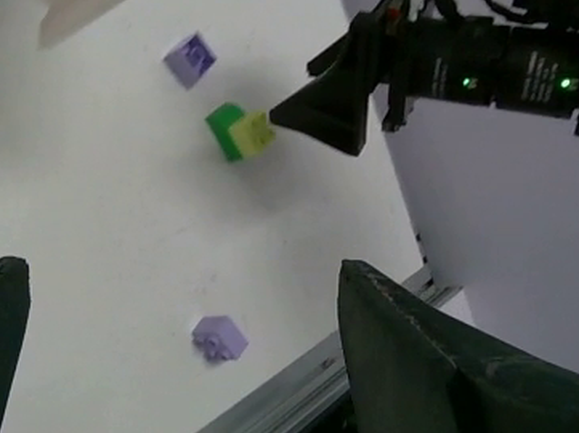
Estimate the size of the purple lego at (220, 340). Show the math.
Real span ~ 4.2 cm
Edges: (202, 318), (234, 358)
Span in the image = sqrt((234 - 202)**2 + (358 - 318)**2) = 51 px
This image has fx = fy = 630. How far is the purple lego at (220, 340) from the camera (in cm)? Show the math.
Depth = focal length * real span / span in the image = 630 * 4.2 / 51 = 51.9 cm
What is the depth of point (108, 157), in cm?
49.7
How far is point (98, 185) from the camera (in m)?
0.487
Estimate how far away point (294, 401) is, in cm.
59.0
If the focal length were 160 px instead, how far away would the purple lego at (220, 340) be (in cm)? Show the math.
Depth = focal length * real span / span in the image = 160 * 4.2 / 51 = 13.2 cm
